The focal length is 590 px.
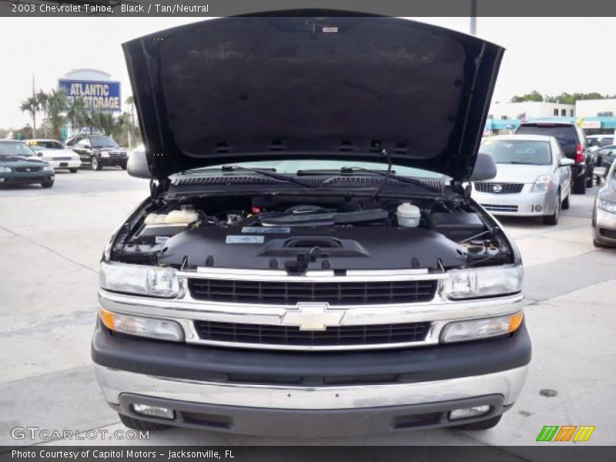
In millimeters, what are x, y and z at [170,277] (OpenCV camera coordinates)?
(-611, 207, 2631)

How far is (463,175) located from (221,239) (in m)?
1.82

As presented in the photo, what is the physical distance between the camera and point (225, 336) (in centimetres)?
260

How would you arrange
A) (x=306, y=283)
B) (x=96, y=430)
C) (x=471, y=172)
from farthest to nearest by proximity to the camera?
(x=471, y=172) > (x=96, y=430) > (x=306, y=283)

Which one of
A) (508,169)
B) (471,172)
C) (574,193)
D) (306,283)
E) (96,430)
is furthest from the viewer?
(574,193)

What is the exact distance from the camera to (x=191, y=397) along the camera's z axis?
2.47m

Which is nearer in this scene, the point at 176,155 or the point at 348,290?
the point at 348,290

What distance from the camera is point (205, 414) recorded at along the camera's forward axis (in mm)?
2523

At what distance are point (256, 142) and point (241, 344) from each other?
1921 millimetres

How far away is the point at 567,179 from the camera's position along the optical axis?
1195cm

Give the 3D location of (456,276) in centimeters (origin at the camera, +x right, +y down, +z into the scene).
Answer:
(67, 21, 266)

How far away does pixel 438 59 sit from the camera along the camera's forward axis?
11.4 ft

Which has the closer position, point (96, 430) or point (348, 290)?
point (348, 290)

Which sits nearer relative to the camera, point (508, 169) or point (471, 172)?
point (471, 172)

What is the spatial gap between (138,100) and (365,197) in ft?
4.98

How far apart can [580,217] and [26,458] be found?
36.9 feet

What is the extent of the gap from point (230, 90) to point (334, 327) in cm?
192

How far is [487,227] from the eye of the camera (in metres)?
3.30

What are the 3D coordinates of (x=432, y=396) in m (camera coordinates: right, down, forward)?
(0.52, 0.69, 2.48)

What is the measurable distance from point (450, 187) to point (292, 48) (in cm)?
140

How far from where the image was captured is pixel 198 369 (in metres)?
2.47

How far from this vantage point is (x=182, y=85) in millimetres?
3654

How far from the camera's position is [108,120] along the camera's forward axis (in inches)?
1547
